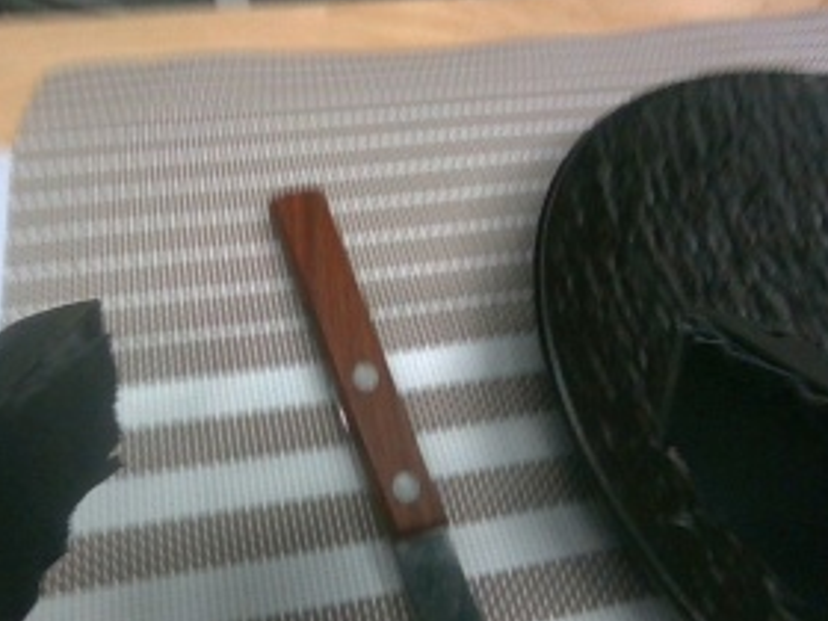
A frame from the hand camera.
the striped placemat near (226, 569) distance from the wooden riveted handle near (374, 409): 1.8 in.
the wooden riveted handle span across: 0.5 in.
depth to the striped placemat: 5.3 in.
